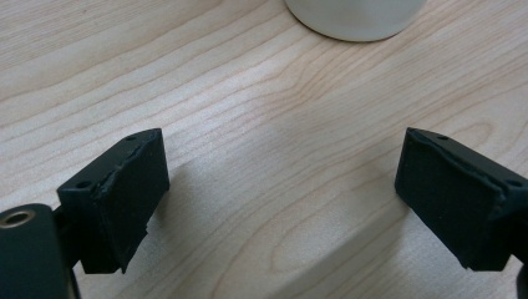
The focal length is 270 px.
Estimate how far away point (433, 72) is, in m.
0.119
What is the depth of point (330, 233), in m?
0.090
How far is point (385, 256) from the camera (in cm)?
8.8
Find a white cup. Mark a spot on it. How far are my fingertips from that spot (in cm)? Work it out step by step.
Where the fingertips would meet: at (288, 165), depth ≈ 11.2 cm
White cup: at (349, 20), depth ≈ 11.3 cm
Forward = object depth − fingertip depth = 11.3 − 11.2 = 0.1 cm
Right of the fingertips ≈ 2.6 cm
Down from the fingertips ≈ -6.1 cm
Distance = √(forward² + right² + down²) = √(0.1² + 2.6² + (-6.1)²) = 6.6 cm
